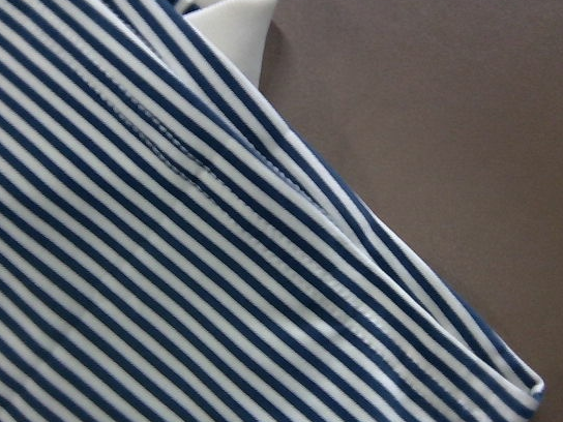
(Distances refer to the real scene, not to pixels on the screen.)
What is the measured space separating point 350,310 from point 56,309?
88 mm

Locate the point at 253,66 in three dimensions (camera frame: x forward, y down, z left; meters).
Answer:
(0.149, -0.045, 0.009)

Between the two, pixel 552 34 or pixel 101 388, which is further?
pixel 552 34

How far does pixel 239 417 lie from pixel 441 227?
8.6cm

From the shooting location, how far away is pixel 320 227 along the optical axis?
0.14 m

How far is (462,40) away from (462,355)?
0.331ft

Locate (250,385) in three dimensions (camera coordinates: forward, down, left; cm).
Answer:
(14.2, 5.2, 0.9)

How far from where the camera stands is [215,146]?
143 mm

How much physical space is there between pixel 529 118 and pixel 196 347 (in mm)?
130

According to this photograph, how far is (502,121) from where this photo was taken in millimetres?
158

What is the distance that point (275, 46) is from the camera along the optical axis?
0.507 ft

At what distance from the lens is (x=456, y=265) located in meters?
0.15

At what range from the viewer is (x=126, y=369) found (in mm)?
141

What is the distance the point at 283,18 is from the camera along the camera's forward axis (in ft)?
0.51

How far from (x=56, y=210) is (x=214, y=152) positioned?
5.0 cm

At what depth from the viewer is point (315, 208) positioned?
14.5 centimetres

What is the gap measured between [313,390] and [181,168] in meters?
0.08

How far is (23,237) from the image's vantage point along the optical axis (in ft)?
0.47

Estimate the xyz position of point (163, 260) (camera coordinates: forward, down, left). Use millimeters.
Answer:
(144, 15, 36)
